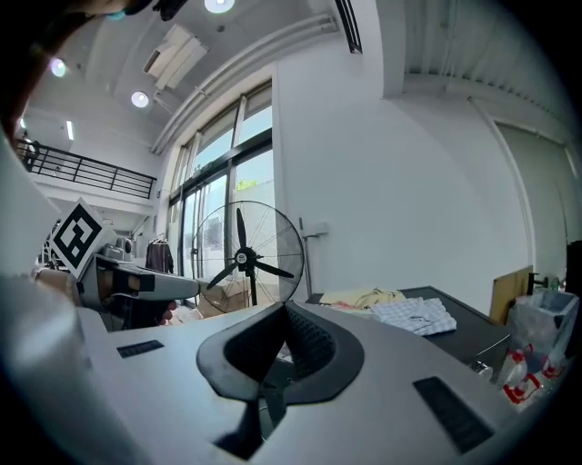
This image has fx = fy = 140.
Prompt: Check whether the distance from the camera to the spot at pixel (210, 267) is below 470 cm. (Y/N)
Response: Y

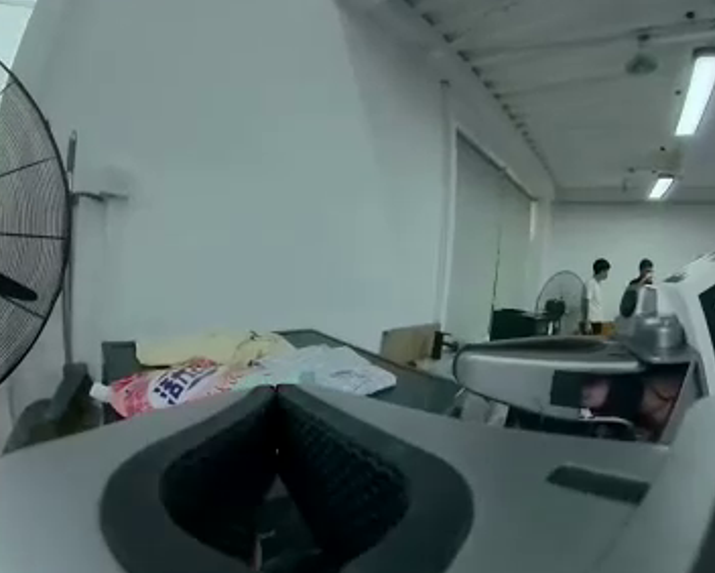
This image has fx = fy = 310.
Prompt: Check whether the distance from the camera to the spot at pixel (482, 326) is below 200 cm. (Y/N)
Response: N

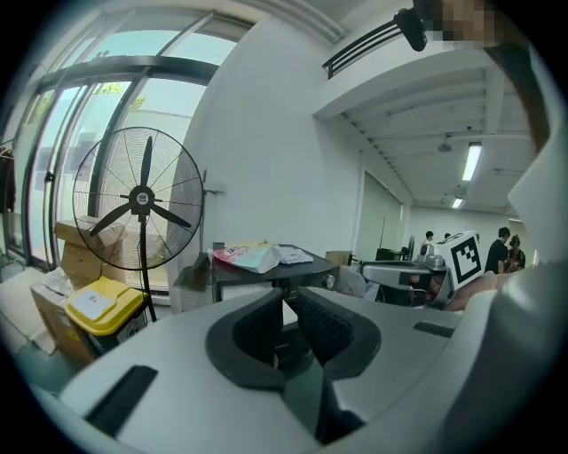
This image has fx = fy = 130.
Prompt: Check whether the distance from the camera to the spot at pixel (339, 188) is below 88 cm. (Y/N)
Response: N

